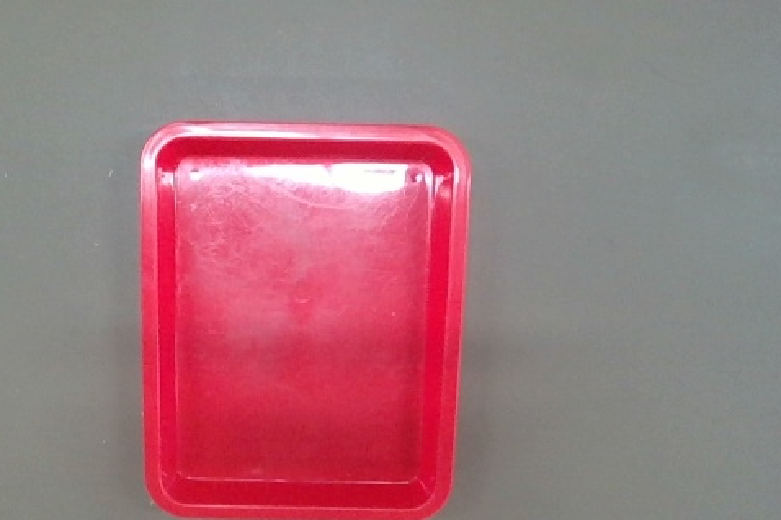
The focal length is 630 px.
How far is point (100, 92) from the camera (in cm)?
52.4
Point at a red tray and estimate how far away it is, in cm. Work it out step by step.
Location: (304, 246)
Opposite edges: (298, 518), (305, 124)
Size in the image = √((305 − 298)² + (518 − 124)²) = 394 px
Real size ≈ 32.9 cm
Distance = focal length × real size ÷ size in the image = 630 × 32.9 ÷ 394 = 52.6 cm
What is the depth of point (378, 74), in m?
0.52
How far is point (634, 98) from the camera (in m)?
0.52
